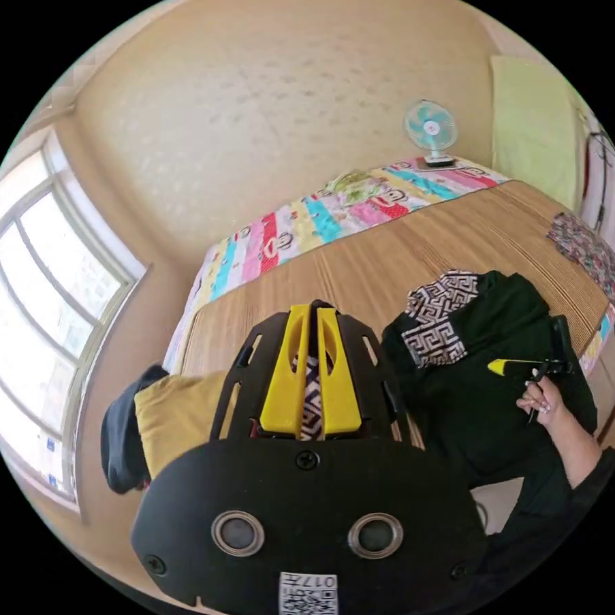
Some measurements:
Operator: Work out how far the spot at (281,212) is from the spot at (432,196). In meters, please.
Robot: Approximately 1.129 meters
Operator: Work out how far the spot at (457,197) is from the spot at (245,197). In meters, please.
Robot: Approximately 1.552 meters
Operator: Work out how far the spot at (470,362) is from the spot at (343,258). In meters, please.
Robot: Approximately 0.582 meters
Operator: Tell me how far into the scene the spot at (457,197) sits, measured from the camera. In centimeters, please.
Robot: Approximately 70.0 centimeters
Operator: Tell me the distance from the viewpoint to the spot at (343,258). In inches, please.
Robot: Approximately 29.9 inches
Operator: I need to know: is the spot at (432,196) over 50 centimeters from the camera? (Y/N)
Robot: Y
